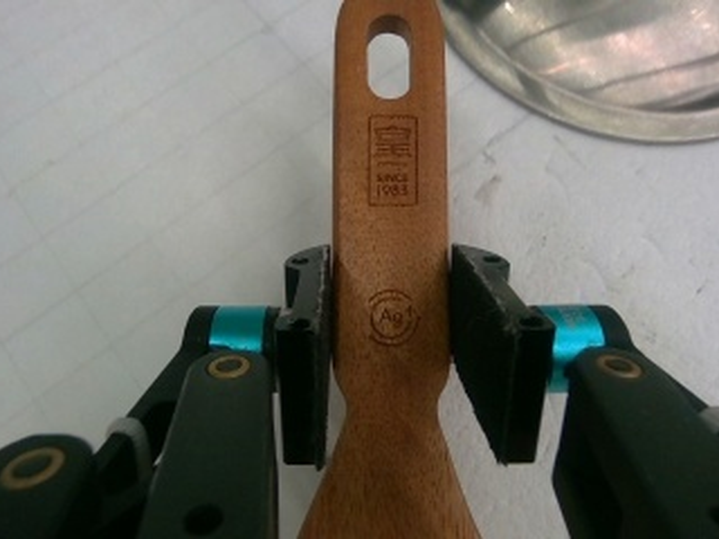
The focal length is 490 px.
Depth-wise, point column 198, row 113 exceeds point column 14, row 351 by 0.022 meters.
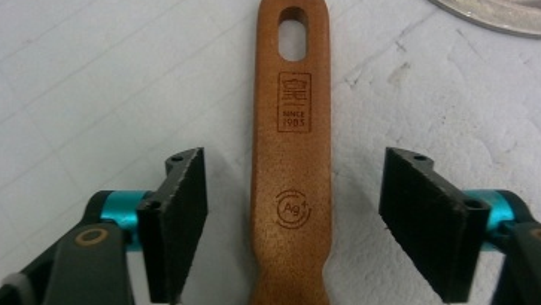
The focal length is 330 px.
Depth-wise, the wooden spatula handle at pixel column 292, row 165 exceeds point column 482, row 231 by 0.036 meters.
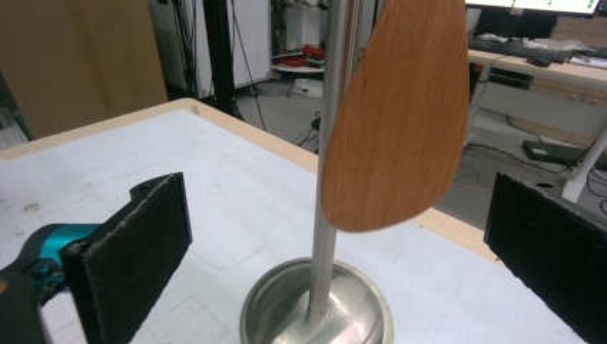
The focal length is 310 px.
Depth-wise, point column 120, row 112 exceeds point column 59, row 25 by 0.366 meters.
